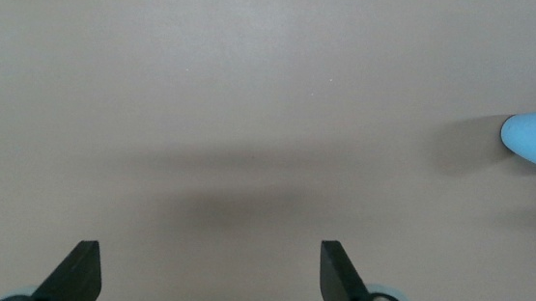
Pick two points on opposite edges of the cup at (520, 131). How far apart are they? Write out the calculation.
Physical size ~ 5.7 cm
Edge pixels: (520, 115), (520, 156)
Size in pixels = 156 - 115 = 41 px
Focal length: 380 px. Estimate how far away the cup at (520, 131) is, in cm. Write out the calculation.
Distance = focal length * physical size / size in pixels = 380 * 5.7 / 41 = 52.8 cm
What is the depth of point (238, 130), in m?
0.531
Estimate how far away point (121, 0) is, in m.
0.517
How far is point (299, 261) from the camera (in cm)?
54.2
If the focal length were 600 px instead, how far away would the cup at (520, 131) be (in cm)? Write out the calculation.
Distance = focal length * physical size / size in pixels = 600 * 5.7 / 41 = 83.4 cm
